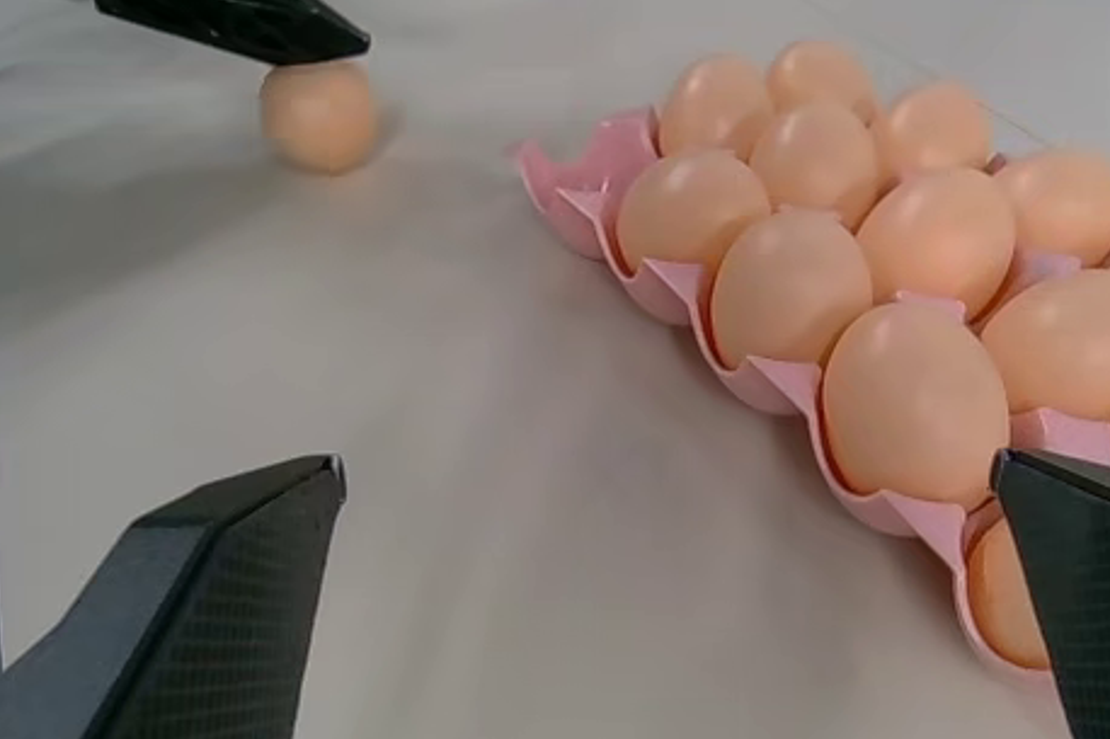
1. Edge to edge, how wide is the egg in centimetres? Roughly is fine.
4
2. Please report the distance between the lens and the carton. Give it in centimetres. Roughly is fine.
29
